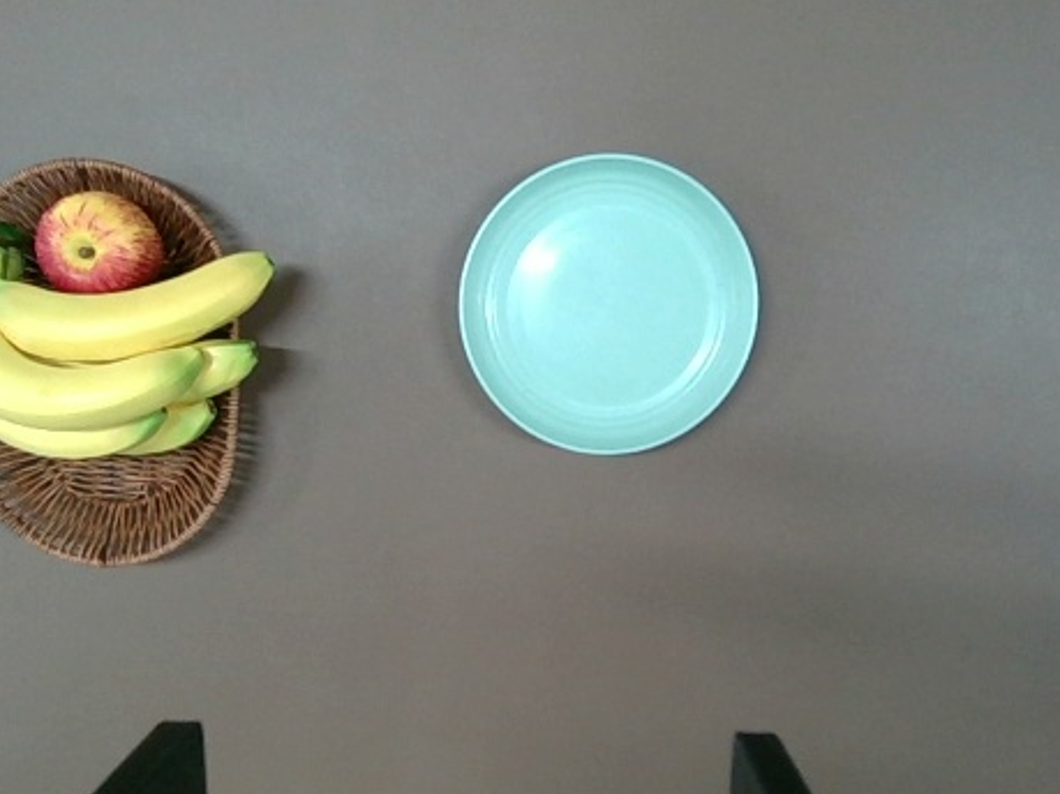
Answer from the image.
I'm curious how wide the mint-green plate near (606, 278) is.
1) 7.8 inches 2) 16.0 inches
1) 7.8 inches
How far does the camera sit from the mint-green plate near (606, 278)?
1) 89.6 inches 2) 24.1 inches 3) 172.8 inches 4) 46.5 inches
2) 24.1 inches
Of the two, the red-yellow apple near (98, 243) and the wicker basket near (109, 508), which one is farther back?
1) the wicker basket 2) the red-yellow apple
1) the wicker basket
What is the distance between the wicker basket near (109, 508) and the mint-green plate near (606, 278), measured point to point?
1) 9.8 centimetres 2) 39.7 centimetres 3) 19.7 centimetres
2) 39.7 centimetres
